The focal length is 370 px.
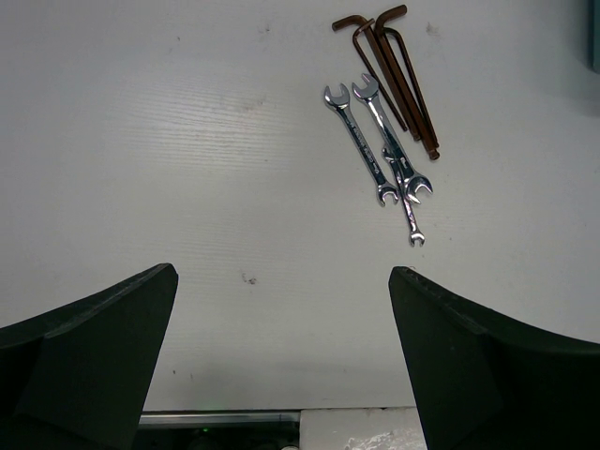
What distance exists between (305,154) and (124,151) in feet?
0.613

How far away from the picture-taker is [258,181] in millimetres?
389

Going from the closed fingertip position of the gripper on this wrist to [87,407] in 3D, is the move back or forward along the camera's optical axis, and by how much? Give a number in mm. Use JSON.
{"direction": "back", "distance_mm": 61}

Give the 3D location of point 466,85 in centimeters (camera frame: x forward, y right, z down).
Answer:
(42.5, 20.0, -17.0)

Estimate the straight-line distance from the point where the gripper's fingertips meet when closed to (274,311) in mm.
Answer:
250

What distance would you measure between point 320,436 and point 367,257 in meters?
0.200

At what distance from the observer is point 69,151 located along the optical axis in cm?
36.4

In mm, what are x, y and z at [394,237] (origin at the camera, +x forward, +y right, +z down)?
(409, 110, 8)

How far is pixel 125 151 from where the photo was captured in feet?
1.217

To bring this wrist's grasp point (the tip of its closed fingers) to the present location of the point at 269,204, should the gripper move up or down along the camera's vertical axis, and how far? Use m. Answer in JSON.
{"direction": "up", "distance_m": 0.045}

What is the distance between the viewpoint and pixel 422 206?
415mm

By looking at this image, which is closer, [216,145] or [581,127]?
[216,145]

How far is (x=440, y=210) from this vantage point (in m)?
0.418

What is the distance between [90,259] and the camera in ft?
1.195

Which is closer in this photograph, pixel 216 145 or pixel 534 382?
pixel 534 382

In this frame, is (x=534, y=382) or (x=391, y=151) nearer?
(x=534, y=382)

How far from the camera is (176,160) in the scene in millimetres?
378

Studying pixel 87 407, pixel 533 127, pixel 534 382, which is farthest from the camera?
pixel 533 127

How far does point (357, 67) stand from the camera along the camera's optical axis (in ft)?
1.336

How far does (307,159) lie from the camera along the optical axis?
1.304 ft

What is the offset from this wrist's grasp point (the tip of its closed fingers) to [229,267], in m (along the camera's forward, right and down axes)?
(0.234, -0.064, 0.021)

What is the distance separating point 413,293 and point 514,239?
380 mm

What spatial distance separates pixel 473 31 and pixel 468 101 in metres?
0.086

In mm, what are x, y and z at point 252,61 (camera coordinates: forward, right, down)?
(391, -46, -182)

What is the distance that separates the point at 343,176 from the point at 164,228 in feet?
0.647

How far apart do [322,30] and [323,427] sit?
435 mm

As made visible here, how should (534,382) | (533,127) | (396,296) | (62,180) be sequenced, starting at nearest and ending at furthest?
(534,382)
(396,296)
(62,180)
(533,127)
